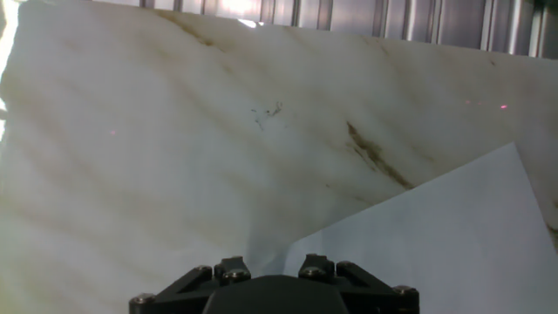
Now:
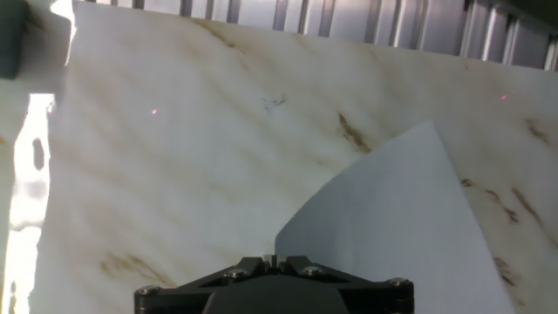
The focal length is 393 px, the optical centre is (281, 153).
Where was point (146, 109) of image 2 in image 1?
[101, 130]
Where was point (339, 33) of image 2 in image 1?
[342, 25]
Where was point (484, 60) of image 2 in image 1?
[512, 53]
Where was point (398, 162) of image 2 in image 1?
[422, 179]
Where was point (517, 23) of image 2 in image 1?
[545, 9]
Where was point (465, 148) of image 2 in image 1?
[497, 157]
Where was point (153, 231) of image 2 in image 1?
[116, 289]
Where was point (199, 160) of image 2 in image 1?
[174, 191]
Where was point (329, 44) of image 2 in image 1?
[330, 38]
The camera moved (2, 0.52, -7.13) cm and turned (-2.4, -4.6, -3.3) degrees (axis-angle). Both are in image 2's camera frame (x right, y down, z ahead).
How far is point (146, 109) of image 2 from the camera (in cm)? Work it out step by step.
Match in image 1: (101, 130)
Lens distortion: small
Without the rotation = (101, 130) rotated by (2.4, 4.6, 3.3) degrees = (139, 105)
Shift in x = 139 - 146 = -7 px, too small to triangulate
Depth: about 34.0 cm
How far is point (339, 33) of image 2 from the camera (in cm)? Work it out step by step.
Match in image 1: (342, 25)
Lens distortion: small
Without the rotation = (342, 25) rotated by (2.4, 4.6, 3.3) degrees = (384, 9)
Shift in x = 384 - 339 = 45 px
Pixels from centre = 384 - 281 = 103 px
Depth = (focal length * move right - pixels from centre * move ahead) / shift = (393 * 2 - 103 * (-7.13)) / 45 = (786 - (-734.39)) / 45 = 1520.39 / 45 = 33.8 cm
